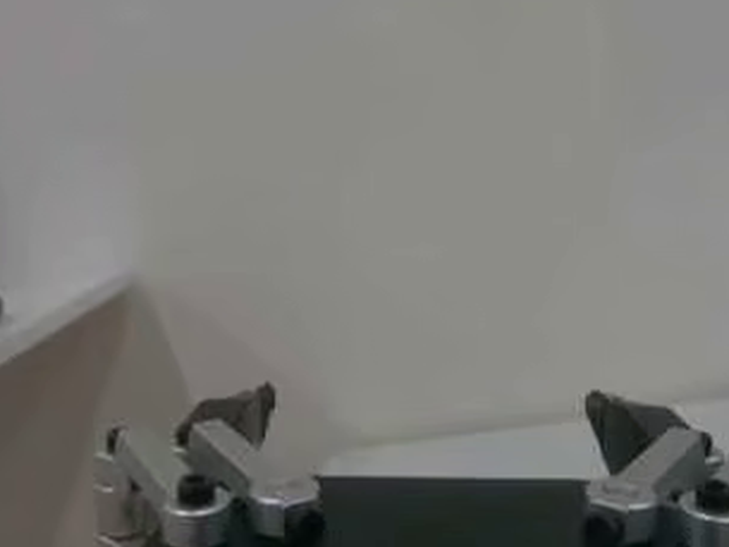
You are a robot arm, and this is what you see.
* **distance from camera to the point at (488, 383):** 73 cm
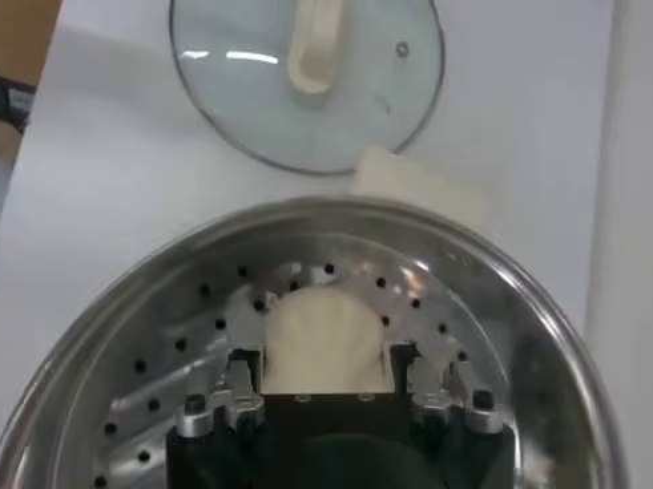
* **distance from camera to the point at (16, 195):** 37 cm
